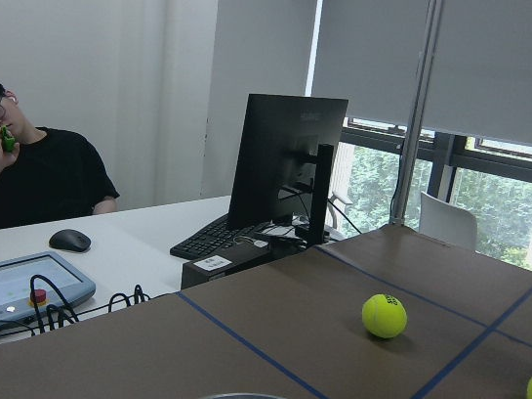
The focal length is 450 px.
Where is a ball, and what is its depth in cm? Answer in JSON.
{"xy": [384, 314], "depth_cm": 70.8}
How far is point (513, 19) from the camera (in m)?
2.11
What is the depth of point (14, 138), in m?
1.52
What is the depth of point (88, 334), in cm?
65.2
